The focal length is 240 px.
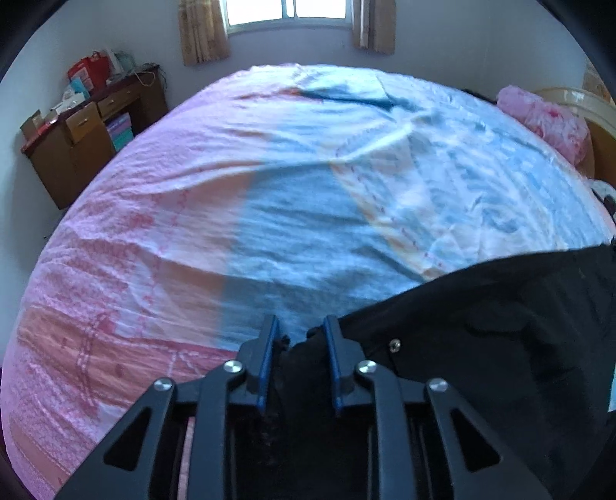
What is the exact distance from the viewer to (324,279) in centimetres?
14.3

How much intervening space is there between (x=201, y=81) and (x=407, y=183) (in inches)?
84.31

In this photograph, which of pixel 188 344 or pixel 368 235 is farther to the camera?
pixel 368 235

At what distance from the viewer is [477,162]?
24.8cm

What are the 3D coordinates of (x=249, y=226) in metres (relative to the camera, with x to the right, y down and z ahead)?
(-0.035, -0.025, 0.159)

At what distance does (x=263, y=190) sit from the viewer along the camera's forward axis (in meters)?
0.18

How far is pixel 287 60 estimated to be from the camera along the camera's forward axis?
135.1 centimetres

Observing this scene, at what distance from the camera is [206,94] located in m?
0.51

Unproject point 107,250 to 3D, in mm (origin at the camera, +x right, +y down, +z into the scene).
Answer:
(-144, -9, 132)

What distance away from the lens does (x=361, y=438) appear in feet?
0.26

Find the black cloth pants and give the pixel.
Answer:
(501, 346)

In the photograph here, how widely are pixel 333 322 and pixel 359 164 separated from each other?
0.573ft

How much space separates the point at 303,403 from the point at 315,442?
0.065ft

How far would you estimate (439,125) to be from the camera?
323 millimetres

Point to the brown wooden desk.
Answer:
(77, 138)

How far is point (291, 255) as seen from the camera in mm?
151

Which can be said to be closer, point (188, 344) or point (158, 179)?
point (188, 344)

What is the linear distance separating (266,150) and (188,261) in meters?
0.14

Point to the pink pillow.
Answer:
(547, 119)

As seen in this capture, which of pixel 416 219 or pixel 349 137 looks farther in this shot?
pixel 349 137
